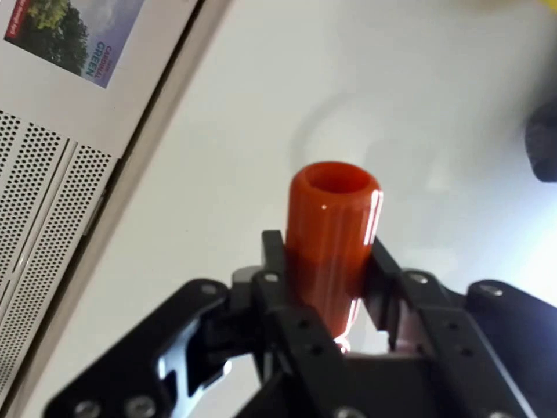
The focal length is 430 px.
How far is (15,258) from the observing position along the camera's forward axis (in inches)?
14.69

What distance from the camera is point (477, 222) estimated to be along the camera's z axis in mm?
257

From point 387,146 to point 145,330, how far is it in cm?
15.8

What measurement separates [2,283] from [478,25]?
1.383ft

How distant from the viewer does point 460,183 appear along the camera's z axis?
241mm

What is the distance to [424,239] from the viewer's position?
253 mm

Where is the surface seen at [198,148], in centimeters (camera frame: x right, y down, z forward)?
(-3.6, -2.7, 19.2)

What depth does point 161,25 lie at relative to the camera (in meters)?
0.314

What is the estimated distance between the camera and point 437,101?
214 mm

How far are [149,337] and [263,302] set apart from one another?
0.031 meters

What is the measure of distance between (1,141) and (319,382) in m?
0.346

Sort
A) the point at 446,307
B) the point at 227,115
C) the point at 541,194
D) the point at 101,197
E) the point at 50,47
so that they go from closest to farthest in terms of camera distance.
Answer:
the point at 446,307 → the point at 227,115 → the point at 541,194 → the point at 50,47 → the point at 101,197

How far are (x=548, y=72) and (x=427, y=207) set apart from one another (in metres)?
0.086

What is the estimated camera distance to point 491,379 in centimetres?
8.1

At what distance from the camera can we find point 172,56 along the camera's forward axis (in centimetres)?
32.6

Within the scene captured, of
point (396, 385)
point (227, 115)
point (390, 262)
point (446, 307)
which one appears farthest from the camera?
point (227, 115)

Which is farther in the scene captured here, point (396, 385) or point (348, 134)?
point (348, 134)

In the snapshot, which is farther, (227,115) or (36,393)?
(36,393)

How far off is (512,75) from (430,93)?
4.2 centimetres

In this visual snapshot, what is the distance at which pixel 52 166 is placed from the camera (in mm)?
343

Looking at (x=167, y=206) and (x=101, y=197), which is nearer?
(x=167, y=206)

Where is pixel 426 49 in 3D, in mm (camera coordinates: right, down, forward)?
(67, -72, 199)

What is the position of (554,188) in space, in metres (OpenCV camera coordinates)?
(0.157, -0.012, 0.258)
